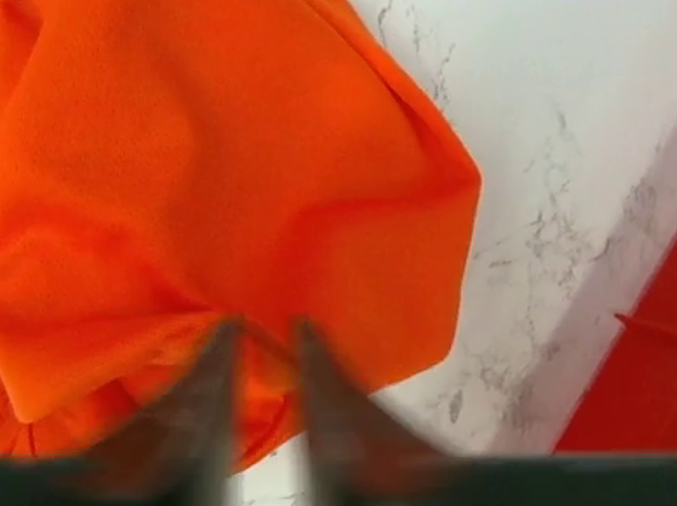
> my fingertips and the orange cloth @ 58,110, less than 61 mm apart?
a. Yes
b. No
b.
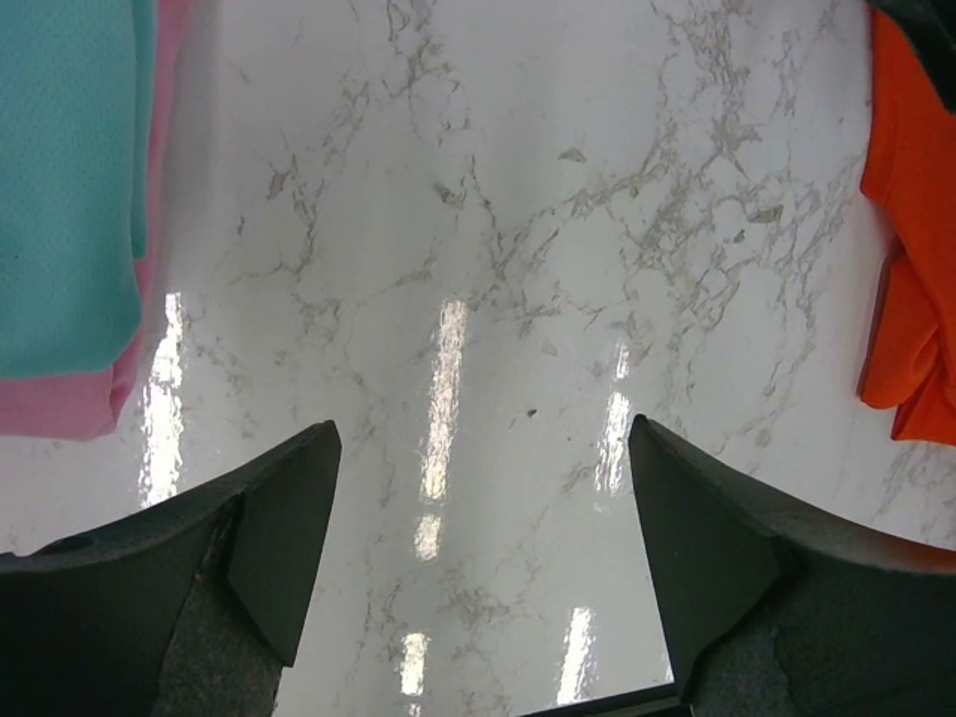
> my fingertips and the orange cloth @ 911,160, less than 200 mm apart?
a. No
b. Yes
a.
